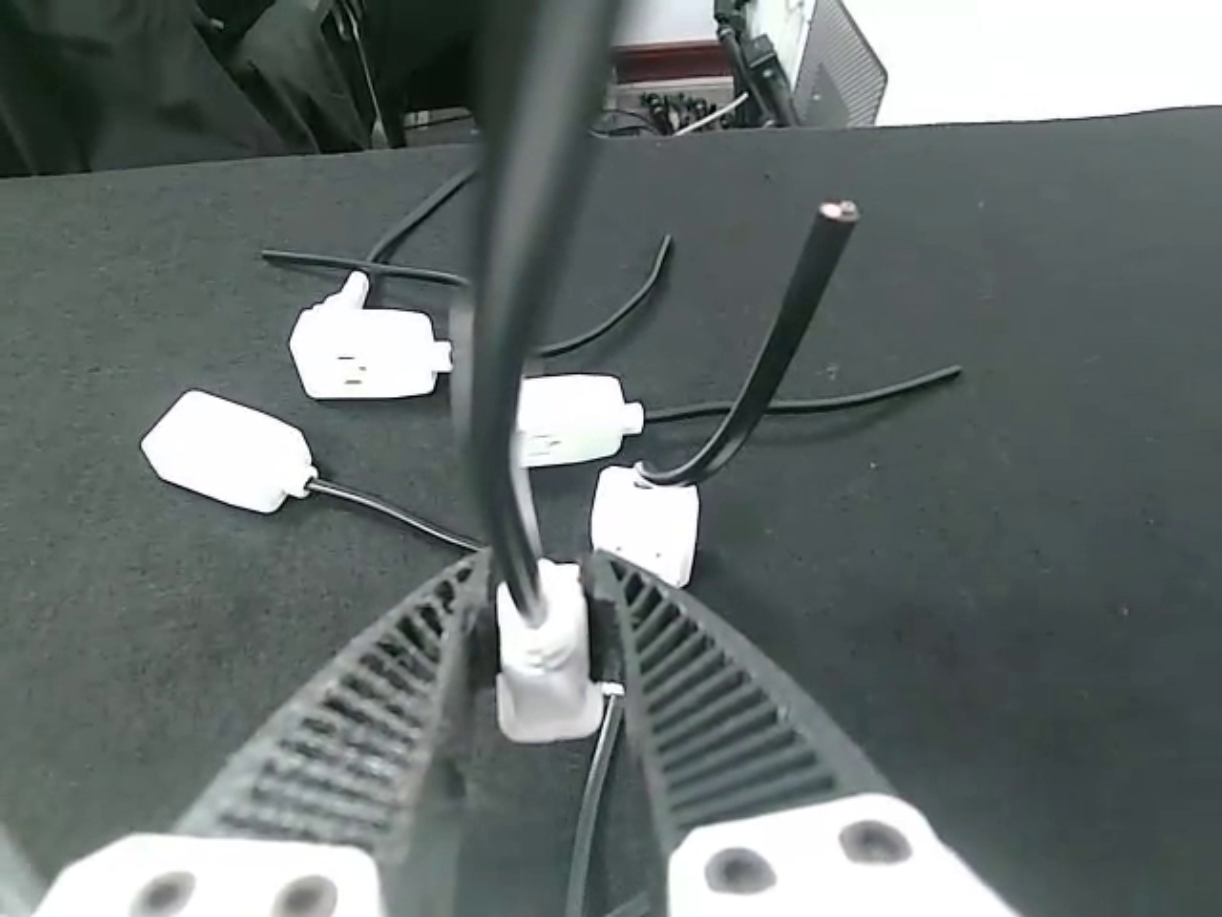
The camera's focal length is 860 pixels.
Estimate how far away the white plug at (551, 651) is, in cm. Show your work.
Actual size ~ 1.3 cm
Edge pixels: (501, 651), (589, 651)
Apparent size = 589 - 501 = 88 px
Distance from the camera = focal length * actual size / apparent size = 860 * 1.3 / 88 = 12.7 cm
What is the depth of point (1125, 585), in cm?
27.2
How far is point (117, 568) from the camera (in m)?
0.273
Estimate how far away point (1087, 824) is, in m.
0.234
